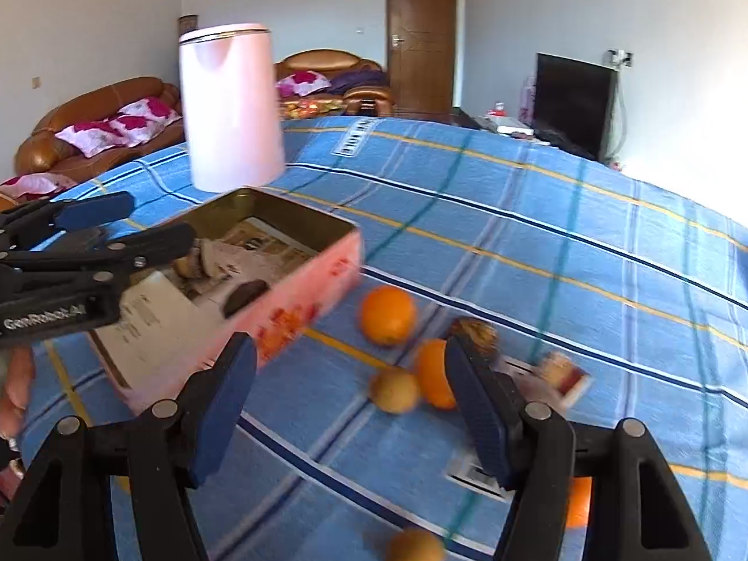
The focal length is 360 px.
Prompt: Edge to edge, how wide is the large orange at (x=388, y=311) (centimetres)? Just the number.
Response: 3.6

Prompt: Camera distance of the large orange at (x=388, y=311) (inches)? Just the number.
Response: 8.6

